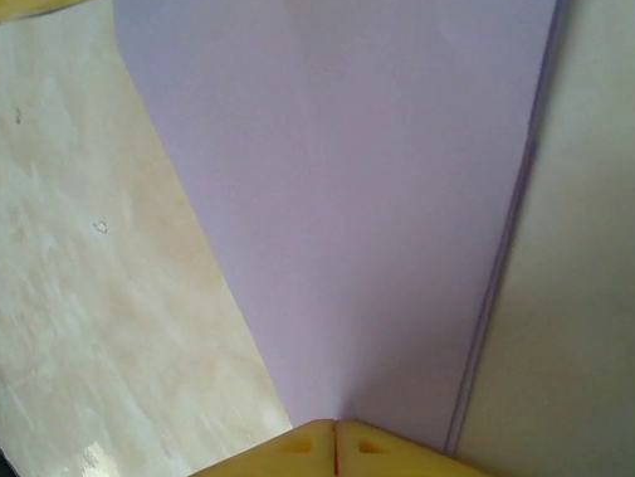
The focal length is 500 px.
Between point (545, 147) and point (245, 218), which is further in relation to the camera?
point (245, 218)

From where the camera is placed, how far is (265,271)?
0.324ft

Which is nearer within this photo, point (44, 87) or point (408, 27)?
point (408, 27)

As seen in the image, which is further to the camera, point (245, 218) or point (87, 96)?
point (87, 96)

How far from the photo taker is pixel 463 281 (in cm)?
7.1

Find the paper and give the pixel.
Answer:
[356,180]

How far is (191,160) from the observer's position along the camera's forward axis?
10.8 centimetres

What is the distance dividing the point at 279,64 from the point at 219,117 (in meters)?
0.019

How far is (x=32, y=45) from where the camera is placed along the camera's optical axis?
0.491 feet

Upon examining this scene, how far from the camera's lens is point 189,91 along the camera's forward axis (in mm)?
104

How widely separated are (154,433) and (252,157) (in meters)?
0.096

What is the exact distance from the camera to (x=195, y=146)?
0.107m

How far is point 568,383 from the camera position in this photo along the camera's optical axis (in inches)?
2.49

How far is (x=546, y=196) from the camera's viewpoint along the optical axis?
0.061 m

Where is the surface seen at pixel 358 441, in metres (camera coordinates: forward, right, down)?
(0.080, 0.007, 0.034)

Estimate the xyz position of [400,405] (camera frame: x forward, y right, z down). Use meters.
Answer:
(0.082, 0.014, 0.028)

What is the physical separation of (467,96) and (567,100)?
0.013 m

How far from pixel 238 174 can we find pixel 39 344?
147mm
